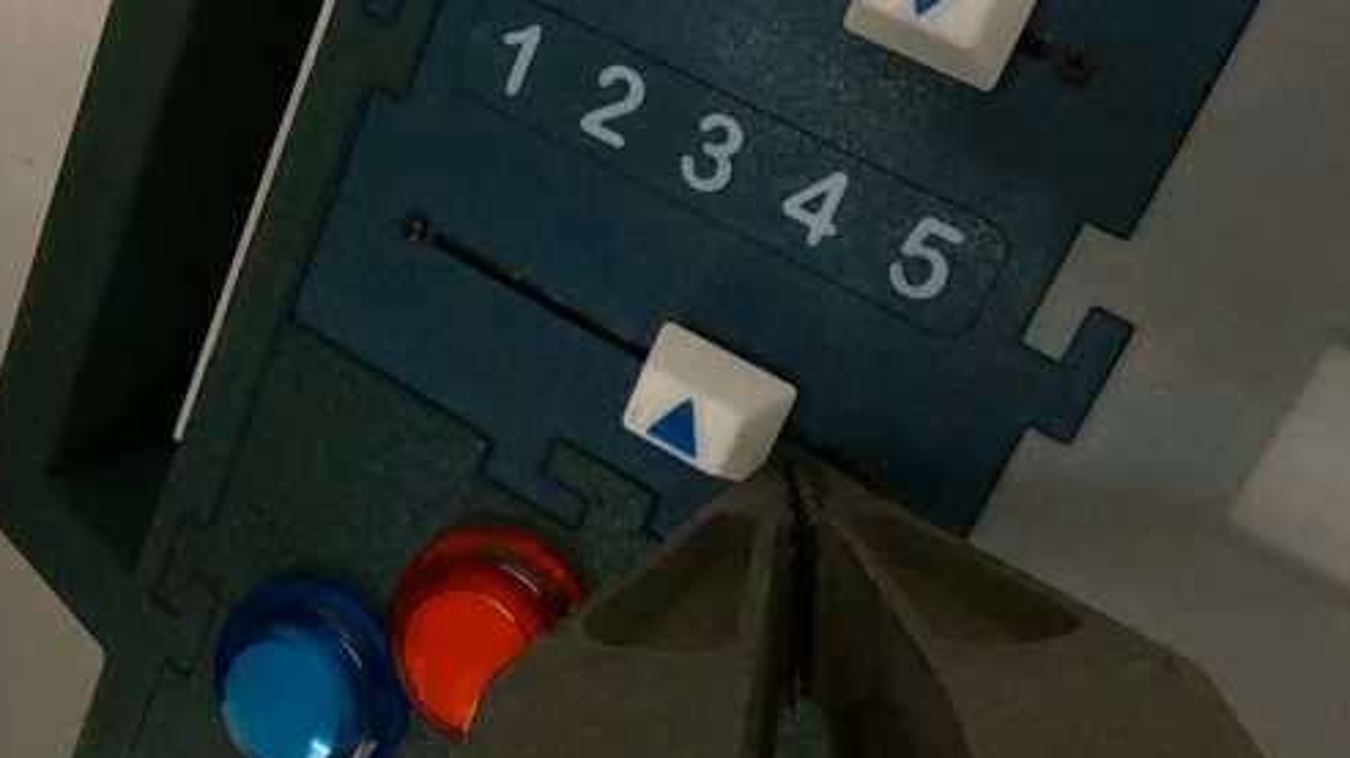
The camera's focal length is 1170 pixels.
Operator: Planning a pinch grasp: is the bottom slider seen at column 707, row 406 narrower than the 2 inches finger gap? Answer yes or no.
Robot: Yes.
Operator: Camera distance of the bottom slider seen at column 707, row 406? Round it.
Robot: 6 inches.
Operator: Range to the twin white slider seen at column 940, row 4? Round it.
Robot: 5 inches.
